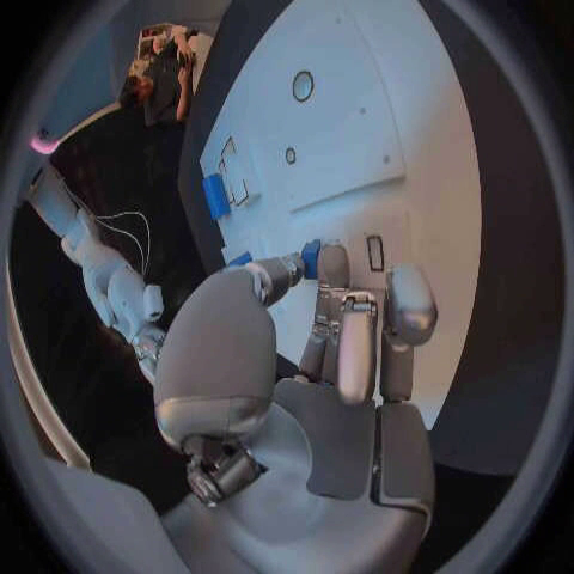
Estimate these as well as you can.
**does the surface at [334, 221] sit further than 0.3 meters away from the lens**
No

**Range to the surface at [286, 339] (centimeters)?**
29.0

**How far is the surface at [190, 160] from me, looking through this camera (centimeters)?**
32.4

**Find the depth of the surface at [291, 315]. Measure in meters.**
0.243

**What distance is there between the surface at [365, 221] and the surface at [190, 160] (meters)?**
0.437

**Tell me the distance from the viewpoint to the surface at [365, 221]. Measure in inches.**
4.3

